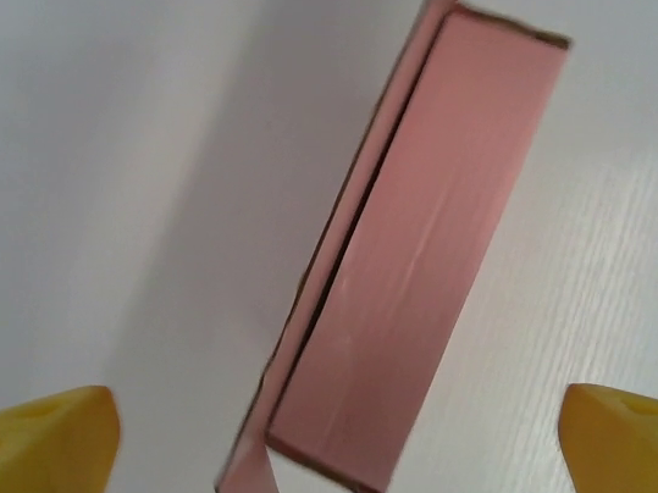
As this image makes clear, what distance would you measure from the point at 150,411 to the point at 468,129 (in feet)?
0.690

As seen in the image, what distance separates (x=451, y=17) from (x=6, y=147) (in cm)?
25.7

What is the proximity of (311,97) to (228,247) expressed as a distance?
91mm

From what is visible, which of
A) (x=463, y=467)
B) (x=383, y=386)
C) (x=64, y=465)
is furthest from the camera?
(x=463, y=467)

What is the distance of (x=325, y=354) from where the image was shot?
12.2 cm

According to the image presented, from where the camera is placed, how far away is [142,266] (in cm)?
25.4

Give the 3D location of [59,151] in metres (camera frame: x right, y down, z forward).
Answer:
(-0.150, -0.053, 0.264)

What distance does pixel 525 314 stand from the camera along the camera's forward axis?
235mm

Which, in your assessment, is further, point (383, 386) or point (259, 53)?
point (259, 53)

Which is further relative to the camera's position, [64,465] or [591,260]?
[591,260]

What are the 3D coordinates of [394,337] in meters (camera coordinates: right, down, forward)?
(0.017, 0.023, 0.120)

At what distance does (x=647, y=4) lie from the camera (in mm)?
242

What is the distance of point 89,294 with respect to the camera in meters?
0.255

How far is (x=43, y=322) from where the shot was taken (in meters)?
0.256

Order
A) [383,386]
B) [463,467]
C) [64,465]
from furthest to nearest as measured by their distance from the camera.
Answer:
1. [463,467]
2. [383,386]
3. [64,465]

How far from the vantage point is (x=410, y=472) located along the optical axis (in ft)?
0.763

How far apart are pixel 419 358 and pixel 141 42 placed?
0.793 ft

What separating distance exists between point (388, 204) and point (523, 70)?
5.0cm

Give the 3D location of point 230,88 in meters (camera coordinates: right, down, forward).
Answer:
(-0.054, -0.086, 0.259)

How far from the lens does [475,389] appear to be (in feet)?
0.766

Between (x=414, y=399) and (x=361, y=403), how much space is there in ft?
0.042

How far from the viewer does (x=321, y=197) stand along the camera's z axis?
0.249m

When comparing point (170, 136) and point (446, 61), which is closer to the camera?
point (446, 61)
